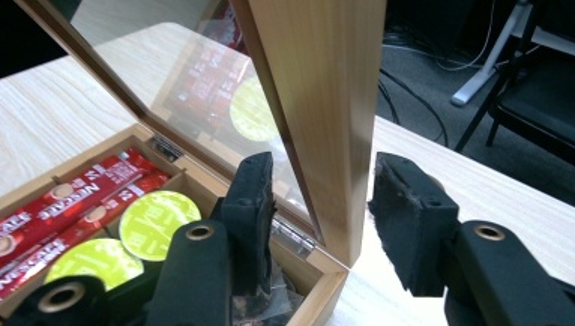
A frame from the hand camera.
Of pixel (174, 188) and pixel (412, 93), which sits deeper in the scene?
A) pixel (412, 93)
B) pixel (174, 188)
A) pixel (412, 93)

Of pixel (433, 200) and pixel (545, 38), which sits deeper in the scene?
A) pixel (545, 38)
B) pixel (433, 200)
A) pixel (545, 38)

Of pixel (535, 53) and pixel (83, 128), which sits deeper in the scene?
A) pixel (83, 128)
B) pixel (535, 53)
B) pixel (535, 53)

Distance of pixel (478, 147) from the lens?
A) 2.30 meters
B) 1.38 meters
B) 1.38 meters

